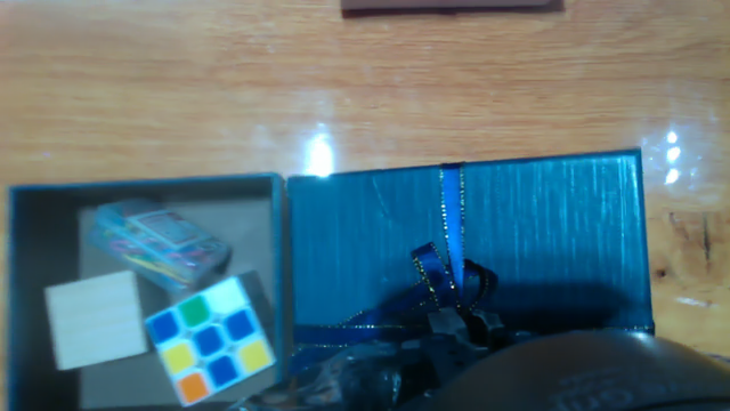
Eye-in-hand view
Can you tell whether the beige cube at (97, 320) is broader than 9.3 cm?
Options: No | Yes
No
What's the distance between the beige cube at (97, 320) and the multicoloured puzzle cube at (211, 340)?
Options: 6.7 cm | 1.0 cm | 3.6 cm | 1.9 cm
6.7 cm
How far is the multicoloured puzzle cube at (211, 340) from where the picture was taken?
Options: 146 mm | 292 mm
292 mm
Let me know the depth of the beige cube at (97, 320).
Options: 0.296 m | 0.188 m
0.296 m
